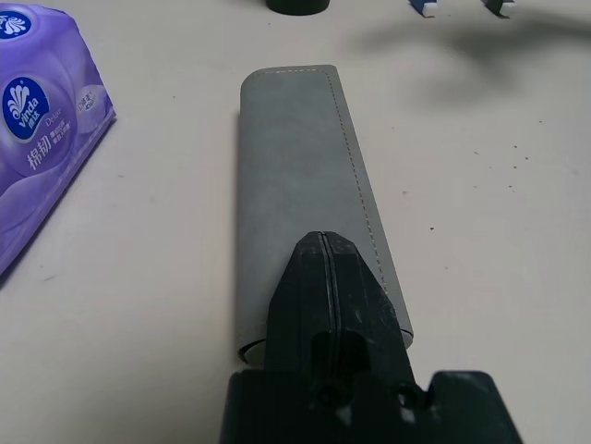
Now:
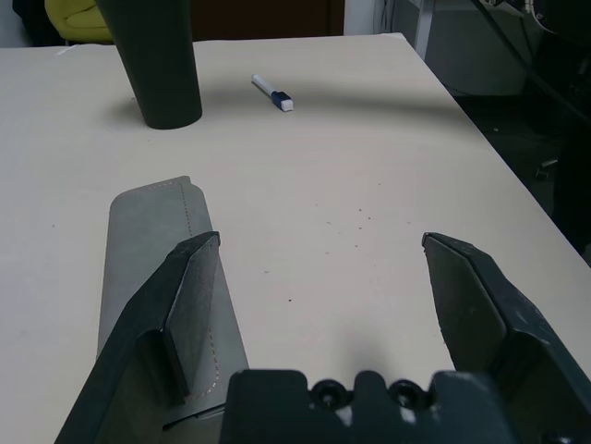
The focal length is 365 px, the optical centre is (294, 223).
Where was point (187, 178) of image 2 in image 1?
[334, 68]
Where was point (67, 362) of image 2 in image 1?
[200, 238]
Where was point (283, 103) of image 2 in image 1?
[426, 5]
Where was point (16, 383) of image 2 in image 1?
[151, 246]
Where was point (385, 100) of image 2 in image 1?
[548, 23]
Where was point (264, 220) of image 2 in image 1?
[403, 135]
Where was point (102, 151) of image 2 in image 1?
[220, 26]
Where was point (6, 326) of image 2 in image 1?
[137, 188]
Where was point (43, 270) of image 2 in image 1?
[168, 140]
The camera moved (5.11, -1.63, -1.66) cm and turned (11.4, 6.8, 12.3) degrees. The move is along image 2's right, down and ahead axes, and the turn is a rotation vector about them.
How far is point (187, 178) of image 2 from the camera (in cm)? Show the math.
Match in image 1: (334, 68)
Lens distortion: small
Without the rotation = (334, 68) rotated by (-11.4, -6.8, -12.3) degrees = (265, 148)
Disparity in x = 265 - 187 = 78 px
Pixels from centre = 265 - 294 = -29 px
Depth = (focal length * move right - pixels from centre * move ahead) / disparity = (365 * 5.11 - (-29) * (-1.66)) / 78 = (1865.15 - 48.14) / 78 = 1817.01 / 78 = 23.3 cm
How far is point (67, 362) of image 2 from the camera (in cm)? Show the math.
Match in image 1: (200, 238)
Lens distortion: small
Without the rotation = (200, 238) rotated by (-11.4, -6.8, -12.3) degrees = (162, 340)
Disparity in x = 162 - 67 = 95 px
Pixels from centre = 162 - 294 = -132 px
Depth = (focal length * move right - pixels from centre * move ahead) / disparity = (365 * 5.11 - (-132) * (-1.66)) / 95 = (1865.15 - 219.12) / 95 = 1646.03 / 95 = 17.3 cm
